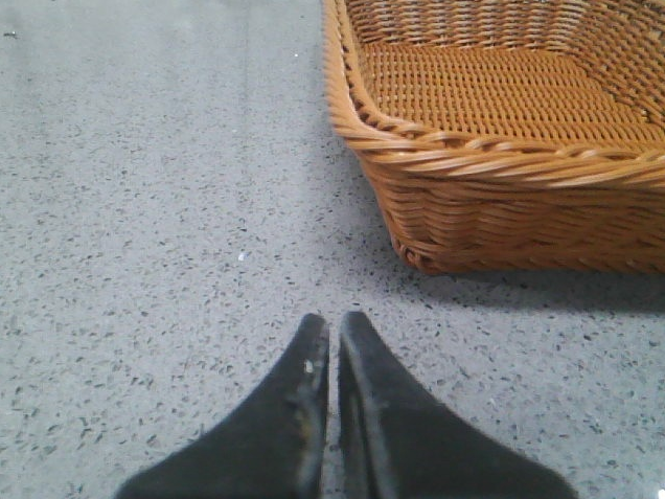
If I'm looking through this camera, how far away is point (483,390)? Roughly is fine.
That's 17 centimeters.
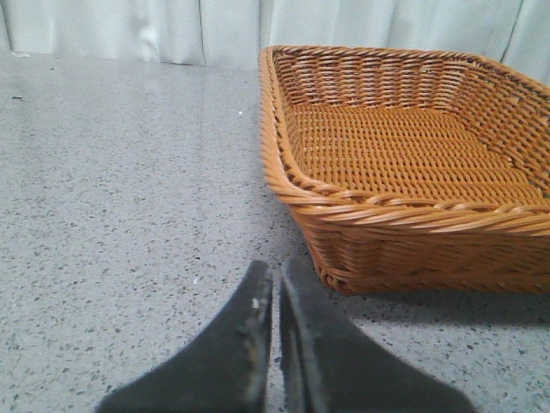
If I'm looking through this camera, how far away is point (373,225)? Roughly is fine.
That's 16 centimeters.
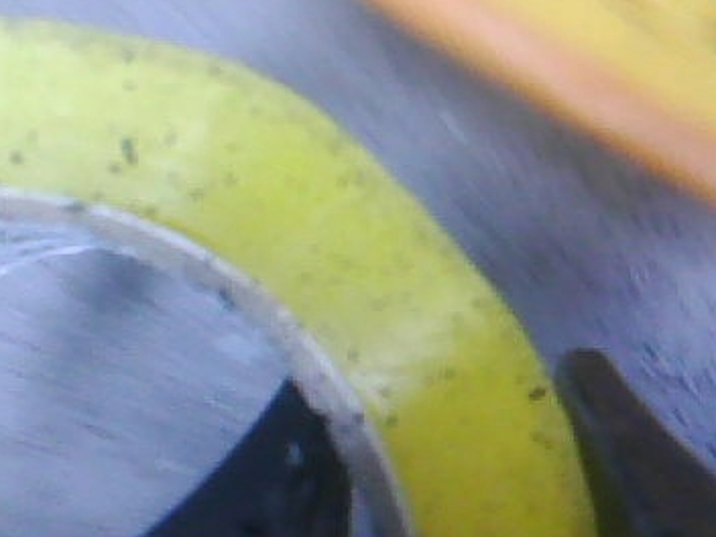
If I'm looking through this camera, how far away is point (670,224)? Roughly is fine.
That's 20 centimeters.
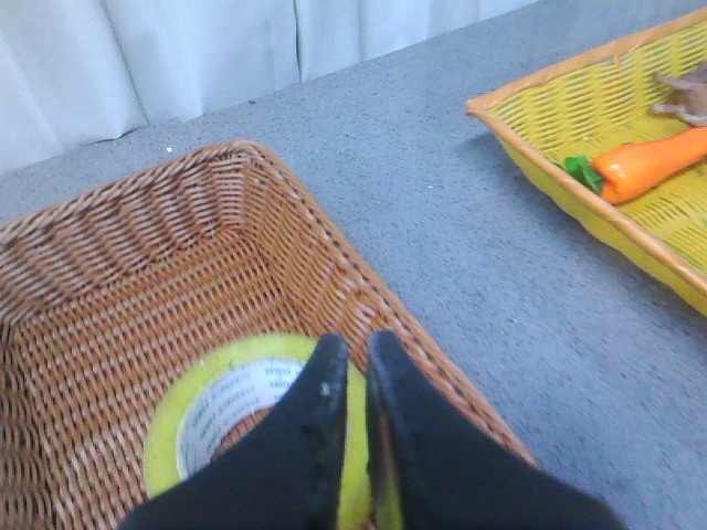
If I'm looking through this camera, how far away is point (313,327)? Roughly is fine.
That's 35 centimeters.
